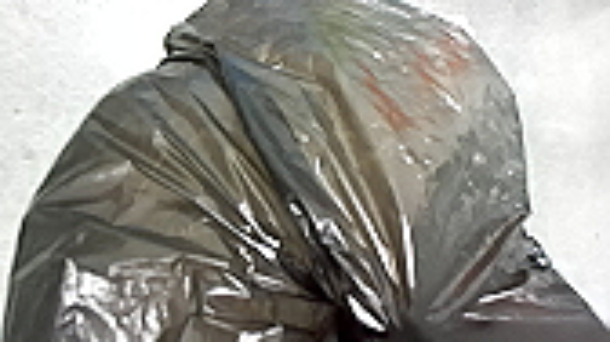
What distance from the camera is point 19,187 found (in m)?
0.562

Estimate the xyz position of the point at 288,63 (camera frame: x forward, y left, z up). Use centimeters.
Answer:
(13.8, 0.7, 4.5)

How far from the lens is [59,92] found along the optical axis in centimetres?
57.8

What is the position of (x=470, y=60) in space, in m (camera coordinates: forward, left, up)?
(0.179, -0.090, 0.060)

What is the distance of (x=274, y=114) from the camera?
0.413 feet

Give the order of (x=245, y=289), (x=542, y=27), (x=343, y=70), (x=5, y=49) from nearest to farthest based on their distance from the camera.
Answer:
1. (x=245, y=289)
2. (x=343, y=70)
3. (x=5, y=49)
4. (x=542, y=27)

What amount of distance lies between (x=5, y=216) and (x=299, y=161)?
2.193ft

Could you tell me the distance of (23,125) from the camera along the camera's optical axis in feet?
1.827

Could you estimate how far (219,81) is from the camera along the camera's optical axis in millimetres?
143

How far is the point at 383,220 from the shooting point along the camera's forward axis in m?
0.113

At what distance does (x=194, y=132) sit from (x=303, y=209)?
5.5cm

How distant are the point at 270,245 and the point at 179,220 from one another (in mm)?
34

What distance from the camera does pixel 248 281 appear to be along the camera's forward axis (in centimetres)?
11.3

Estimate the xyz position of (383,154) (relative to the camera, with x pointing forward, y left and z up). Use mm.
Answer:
(122, -29, 6)

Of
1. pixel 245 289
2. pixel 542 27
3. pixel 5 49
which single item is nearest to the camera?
pixel 245 289

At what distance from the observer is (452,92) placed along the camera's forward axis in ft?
0.516

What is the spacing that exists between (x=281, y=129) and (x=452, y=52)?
4.42 inches

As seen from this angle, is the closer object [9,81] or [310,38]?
[310,38]

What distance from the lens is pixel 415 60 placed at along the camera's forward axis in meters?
0.159

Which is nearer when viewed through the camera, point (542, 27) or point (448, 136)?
point (448, 136)

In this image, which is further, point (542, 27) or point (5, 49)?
point (542, 27)

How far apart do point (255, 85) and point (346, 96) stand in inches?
1.44

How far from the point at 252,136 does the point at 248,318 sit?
6.5 centimetres
